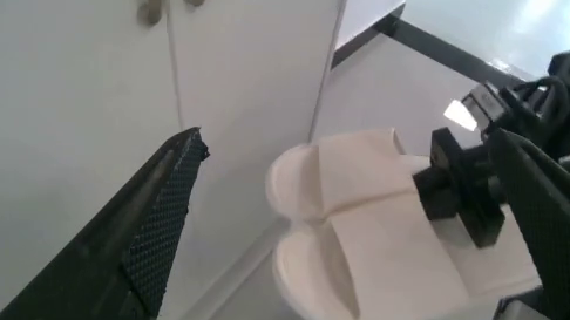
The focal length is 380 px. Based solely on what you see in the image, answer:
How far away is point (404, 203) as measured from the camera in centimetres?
33.7

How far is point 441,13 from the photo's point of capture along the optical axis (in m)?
1.658

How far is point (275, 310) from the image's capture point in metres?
0.770

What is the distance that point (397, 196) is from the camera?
33.9 centimetres

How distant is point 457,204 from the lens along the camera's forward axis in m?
0.325

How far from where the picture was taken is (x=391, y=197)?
339 millimetres

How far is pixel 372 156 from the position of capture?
36.9cm

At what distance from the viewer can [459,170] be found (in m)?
0.314

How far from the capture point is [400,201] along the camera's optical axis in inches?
13.28

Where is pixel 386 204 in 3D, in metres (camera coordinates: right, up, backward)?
(0.092, -0.040, -0.338)
